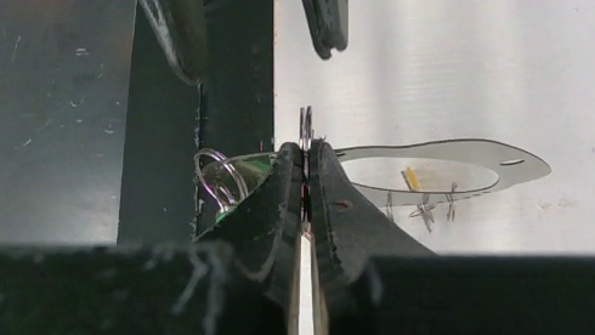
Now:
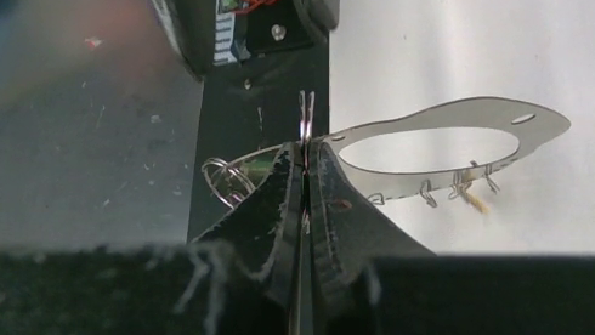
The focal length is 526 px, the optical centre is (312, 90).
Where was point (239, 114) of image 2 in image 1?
hidden
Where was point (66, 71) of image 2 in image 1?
out of view
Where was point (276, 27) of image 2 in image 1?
out of view
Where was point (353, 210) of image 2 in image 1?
on the gripper
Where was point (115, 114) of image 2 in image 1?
[34, 46]
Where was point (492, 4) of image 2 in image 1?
out of view
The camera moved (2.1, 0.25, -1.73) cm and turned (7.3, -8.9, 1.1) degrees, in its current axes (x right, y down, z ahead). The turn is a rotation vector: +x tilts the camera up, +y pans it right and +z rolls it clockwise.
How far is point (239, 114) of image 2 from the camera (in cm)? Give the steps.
Same point in image 1: hidden, so can't triangulate
Depth by eye ~ 47.5 cm
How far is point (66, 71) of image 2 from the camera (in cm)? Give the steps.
Same point in image 1: out of view, so can't triangulate
Depth by eye ~ 58.3 cm
